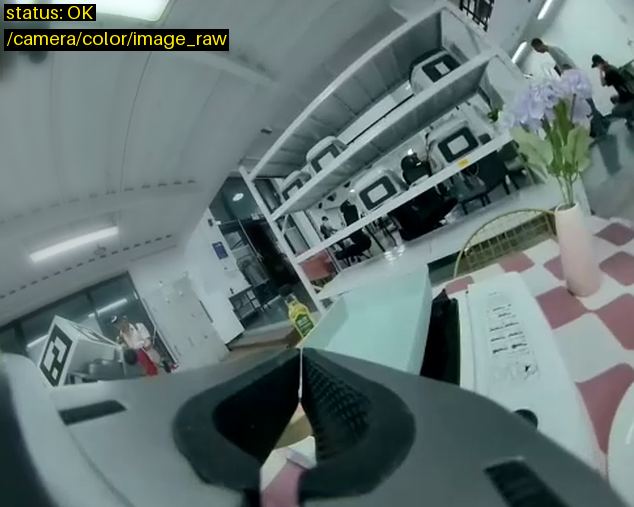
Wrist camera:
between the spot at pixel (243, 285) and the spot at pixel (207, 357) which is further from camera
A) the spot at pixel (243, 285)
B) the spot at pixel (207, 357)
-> A
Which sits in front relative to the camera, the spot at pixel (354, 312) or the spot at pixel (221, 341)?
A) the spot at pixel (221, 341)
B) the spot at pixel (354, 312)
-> B
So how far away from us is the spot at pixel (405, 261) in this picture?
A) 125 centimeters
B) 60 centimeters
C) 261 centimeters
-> A
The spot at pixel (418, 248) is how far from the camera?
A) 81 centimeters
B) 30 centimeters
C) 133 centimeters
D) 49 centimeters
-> C
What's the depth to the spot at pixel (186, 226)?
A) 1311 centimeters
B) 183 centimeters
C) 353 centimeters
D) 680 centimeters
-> C
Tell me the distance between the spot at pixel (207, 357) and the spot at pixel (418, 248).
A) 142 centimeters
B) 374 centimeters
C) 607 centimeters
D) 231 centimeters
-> B
